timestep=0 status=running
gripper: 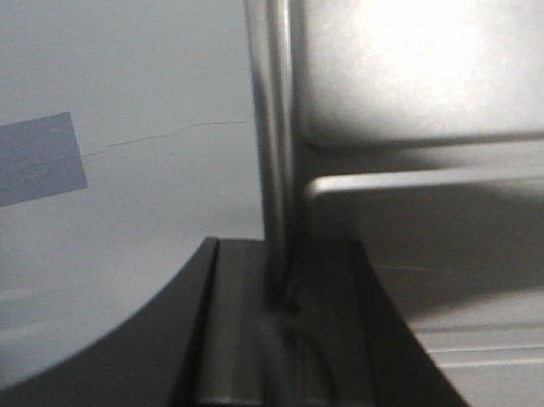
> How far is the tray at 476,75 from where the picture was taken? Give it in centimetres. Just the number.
10.3
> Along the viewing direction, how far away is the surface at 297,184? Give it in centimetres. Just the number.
10.5
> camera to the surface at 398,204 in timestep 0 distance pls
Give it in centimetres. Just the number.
11.2
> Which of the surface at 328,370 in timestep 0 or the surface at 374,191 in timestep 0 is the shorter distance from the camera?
surface at 328,370 in timestep 0
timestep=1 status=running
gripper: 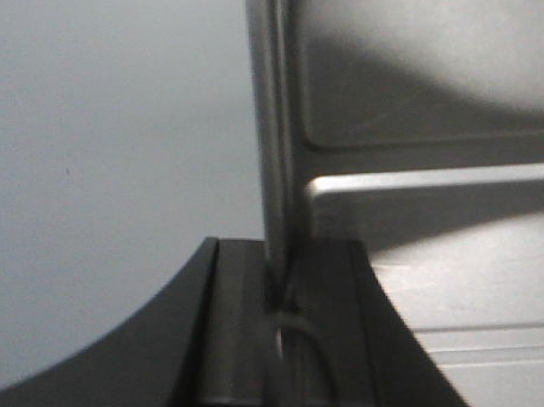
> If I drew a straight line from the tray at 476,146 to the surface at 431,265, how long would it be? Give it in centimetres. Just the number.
2.9
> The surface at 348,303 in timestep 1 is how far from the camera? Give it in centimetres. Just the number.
9.1
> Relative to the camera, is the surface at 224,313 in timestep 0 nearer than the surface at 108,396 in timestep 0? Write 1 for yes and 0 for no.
0
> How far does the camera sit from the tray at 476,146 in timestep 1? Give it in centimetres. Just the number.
11.6
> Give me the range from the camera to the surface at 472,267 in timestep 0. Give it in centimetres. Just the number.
12.2
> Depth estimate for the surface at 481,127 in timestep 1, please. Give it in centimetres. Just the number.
11.5
